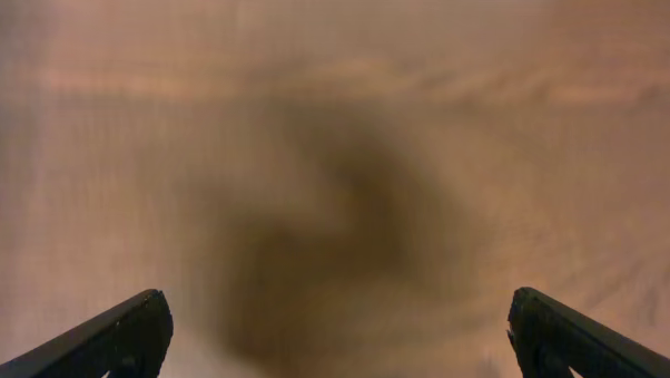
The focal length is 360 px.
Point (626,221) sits 26.8 cm from the camera.
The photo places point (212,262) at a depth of 20.0 cm.
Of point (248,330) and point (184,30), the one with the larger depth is point (184,30).
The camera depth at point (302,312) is 19.8 cm.
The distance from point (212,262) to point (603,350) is 17.8 cm.
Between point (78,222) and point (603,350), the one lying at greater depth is point (78,222).
